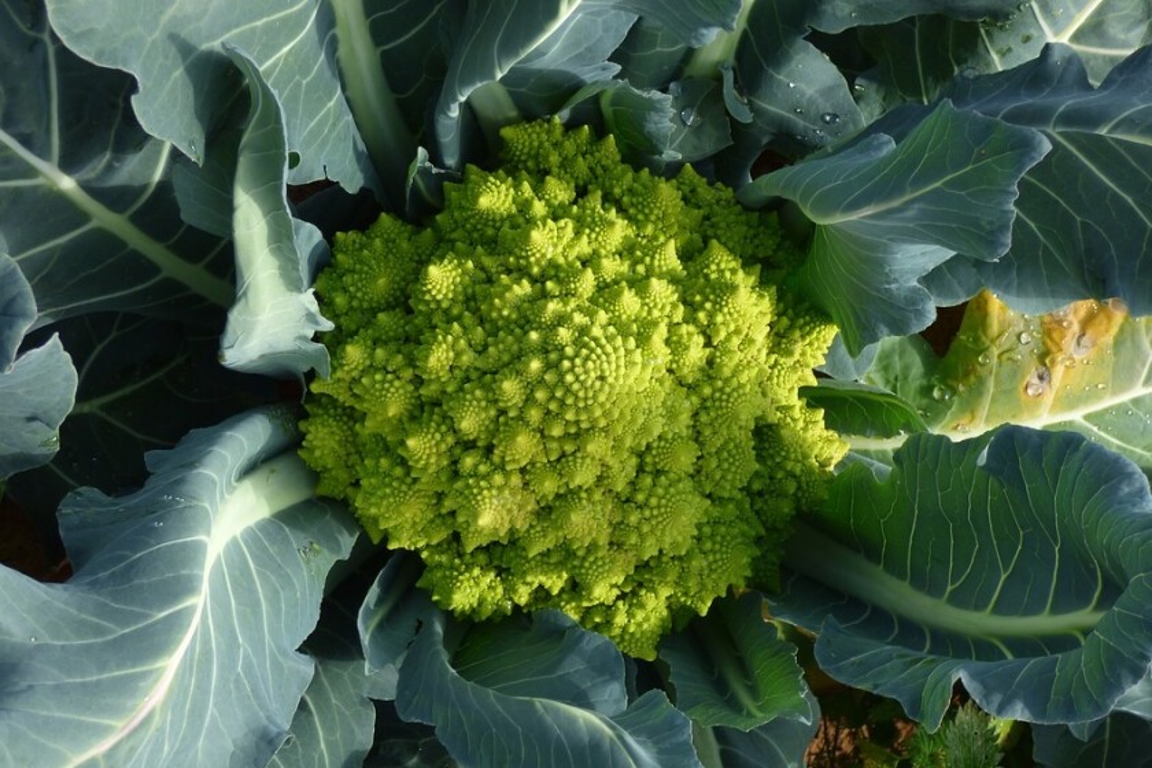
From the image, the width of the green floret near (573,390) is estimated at 17.7 centimetres.
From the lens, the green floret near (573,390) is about 50.3 centimetres away.
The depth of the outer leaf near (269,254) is 47.9 centimetres.
